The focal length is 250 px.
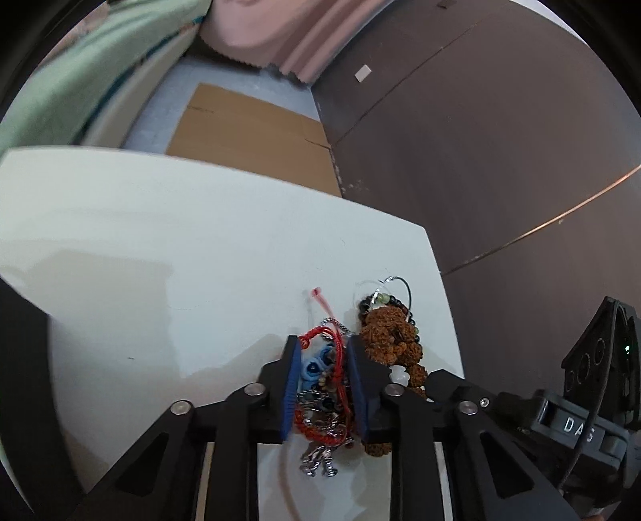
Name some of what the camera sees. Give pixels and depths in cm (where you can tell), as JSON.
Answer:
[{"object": "brown rudraksha bead bracelet", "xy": [391, 337]}, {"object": "white table", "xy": [200, 249], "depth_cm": 11.9}, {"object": "dark wall", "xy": [481, 140], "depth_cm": 47.8}]

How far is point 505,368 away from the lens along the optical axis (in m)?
0.421

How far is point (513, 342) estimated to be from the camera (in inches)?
16.36

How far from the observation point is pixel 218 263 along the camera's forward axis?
123 millimetres

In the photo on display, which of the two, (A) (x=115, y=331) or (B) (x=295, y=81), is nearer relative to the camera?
(A) (x=115, y=331)

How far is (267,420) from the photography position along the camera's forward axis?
0.064 metres

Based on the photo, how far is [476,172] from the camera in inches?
19.75

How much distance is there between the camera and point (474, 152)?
1.634 feet

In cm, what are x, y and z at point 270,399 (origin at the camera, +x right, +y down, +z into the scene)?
(-1.7, 4.0, 7.3)

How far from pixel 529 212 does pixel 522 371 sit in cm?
35.6

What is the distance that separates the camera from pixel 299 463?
10.6 cm

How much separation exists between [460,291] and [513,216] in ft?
0.758

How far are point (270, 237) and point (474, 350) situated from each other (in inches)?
22.14

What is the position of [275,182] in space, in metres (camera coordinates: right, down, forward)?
(-0.034, -0.069, 0.167)

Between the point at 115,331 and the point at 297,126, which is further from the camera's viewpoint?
the point at 297,126

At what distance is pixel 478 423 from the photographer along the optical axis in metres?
0.053

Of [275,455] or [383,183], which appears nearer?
[275,455]

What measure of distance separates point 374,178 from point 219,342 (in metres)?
0.814
